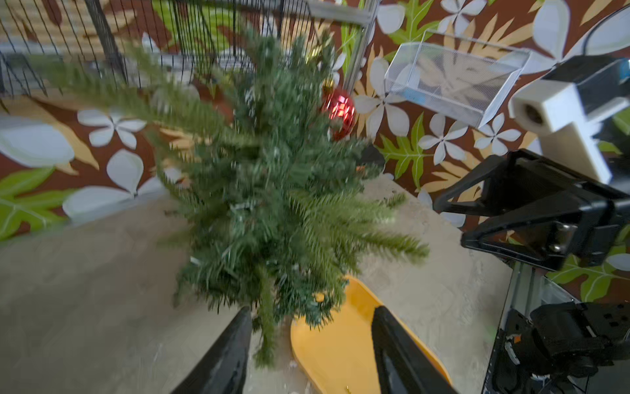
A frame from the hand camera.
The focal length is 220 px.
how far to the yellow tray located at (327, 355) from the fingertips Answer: 34.2 cm.
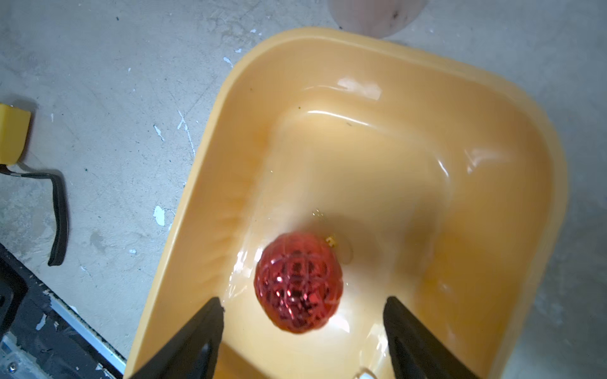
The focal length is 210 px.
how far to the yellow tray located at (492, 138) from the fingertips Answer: 12.3 cm.
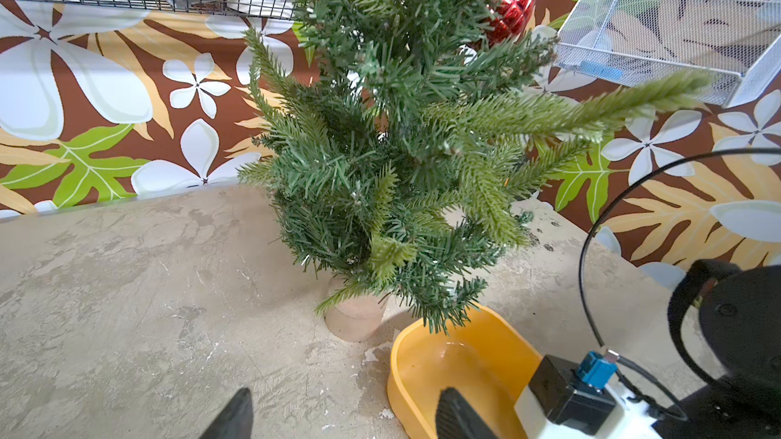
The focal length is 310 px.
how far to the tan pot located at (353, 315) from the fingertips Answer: 26.3 cm.
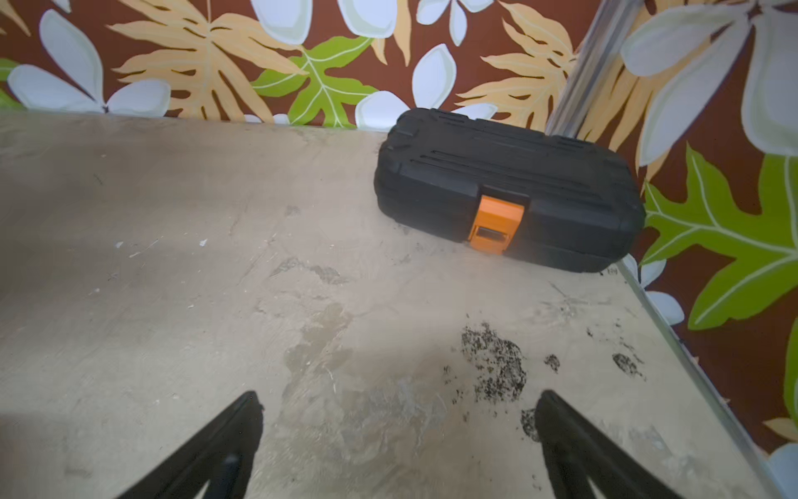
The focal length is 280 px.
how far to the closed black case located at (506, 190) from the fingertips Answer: 19.7 cm.
